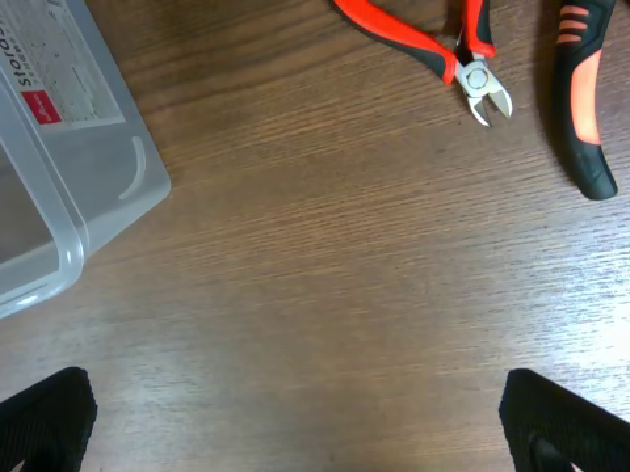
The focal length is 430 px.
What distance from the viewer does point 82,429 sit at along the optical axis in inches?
3.50

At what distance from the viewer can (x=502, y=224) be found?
0.709 ft

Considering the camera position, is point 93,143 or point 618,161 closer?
point 93,143

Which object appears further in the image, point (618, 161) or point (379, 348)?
point (379, 348)

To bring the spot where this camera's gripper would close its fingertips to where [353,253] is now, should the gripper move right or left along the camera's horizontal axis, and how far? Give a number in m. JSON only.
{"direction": "right", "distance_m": 0.025}

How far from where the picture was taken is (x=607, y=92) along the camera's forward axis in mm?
189

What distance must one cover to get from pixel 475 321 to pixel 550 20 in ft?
0.489

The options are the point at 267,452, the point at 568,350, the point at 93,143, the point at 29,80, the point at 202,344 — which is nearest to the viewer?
the point at 29,80

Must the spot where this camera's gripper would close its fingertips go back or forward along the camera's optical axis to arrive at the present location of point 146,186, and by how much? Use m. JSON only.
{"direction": "forward", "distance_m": 0.107}

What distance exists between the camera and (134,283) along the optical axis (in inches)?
10.41

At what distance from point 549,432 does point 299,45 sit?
7.17 inches

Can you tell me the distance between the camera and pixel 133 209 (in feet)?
0.616

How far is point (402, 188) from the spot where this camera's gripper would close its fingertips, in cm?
14.4

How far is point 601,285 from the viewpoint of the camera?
0.220m

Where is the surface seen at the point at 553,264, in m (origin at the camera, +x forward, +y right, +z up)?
(0.219, 0.120, -0.014)

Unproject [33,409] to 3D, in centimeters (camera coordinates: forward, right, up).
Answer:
(7.2, -5.0, -3.1)

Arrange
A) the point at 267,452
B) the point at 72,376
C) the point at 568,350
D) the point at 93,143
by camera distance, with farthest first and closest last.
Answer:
the point at 267,452, the point at 568,350, the point at 93,143, the point at 72,376

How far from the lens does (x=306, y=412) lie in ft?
0.916

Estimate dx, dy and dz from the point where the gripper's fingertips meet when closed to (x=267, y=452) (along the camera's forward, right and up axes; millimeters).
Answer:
(203, -29, -119)

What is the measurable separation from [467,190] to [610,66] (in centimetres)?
7.7

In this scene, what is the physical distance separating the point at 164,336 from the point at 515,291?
0.696 feet

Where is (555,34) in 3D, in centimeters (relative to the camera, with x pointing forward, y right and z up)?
(18.4, 10.2, 8.6)

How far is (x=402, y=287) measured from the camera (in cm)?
23.7

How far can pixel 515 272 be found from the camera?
22.4 centimetres

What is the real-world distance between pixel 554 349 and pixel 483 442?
0.250 ft

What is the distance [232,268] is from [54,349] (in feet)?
0.526

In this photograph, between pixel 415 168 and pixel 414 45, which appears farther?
pixel 415 168
